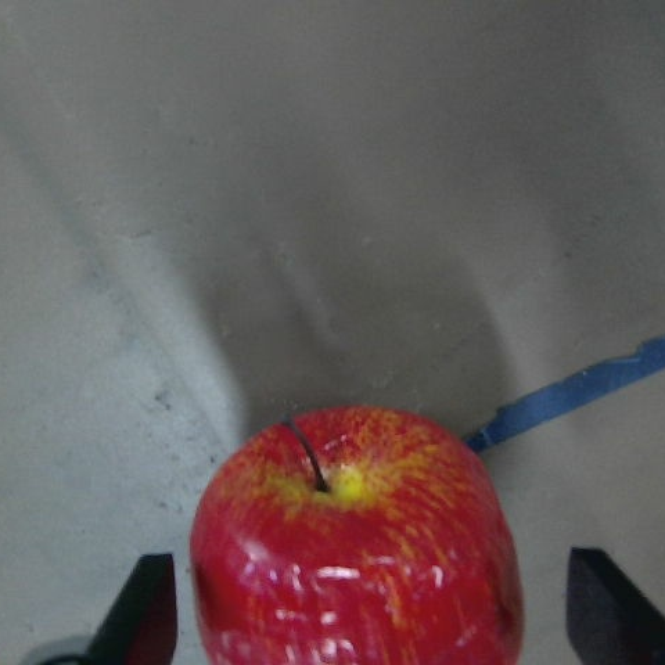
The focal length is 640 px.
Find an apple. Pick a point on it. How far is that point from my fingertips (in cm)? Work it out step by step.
Where the fingertips would meet: at (369, 568), depth ~ 16.0 cm
Apple: at (352, 543), depth ~ 12.7 cm
Ahead = object depth - fingertip depth = 12.7 - 16.0 = -3.3 cm
Right of the fingertips ~ -0.5 cm
Down from the fingertips ~ -1.7 cm
Total distance = sqrt(ahead**2 + right**2 + down**2) = sqrt((-3.3)**2 + (-0.5)**2 + (-1.7)**2) = 3.7 cm
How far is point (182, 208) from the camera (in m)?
0.168
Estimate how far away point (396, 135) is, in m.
0.162
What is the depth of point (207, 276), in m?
0.174
